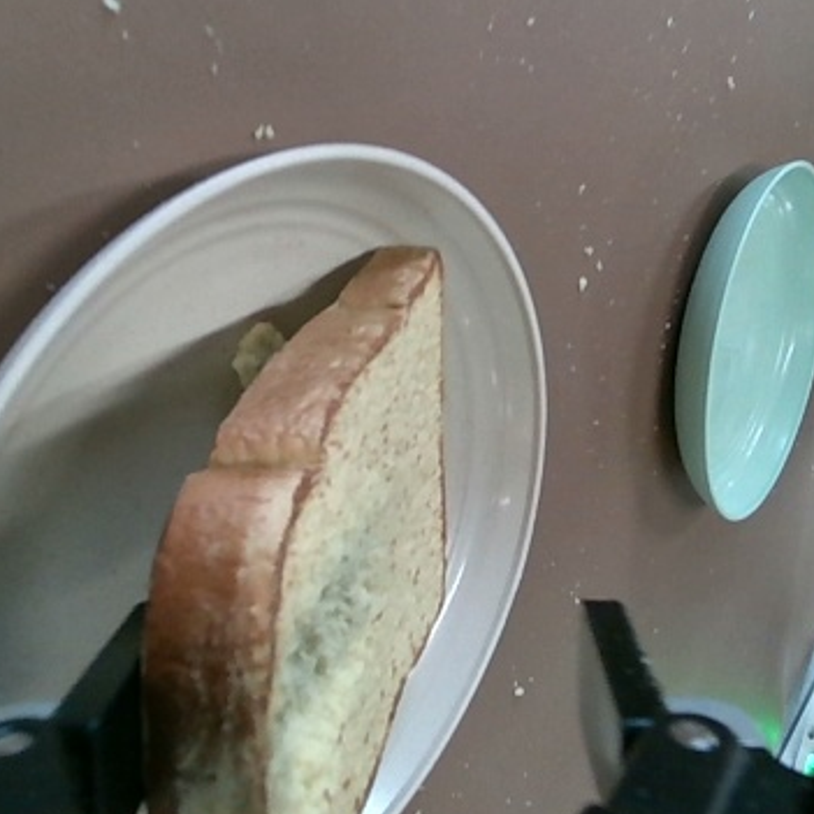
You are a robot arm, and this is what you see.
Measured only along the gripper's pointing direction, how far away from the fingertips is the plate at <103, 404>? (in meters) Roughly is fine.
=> 0.02 m.
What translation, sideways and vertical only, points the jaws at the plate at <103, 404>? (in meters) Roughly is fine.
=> Left by 0.06 m, then up by 0.04 m.
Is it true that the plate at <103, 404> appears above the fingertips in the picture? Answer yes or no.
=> Yes.
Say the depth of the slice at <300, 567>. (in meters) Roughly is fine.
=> 0.14 m.
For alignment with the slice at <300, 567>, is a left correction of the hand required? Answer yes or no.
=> Yes.
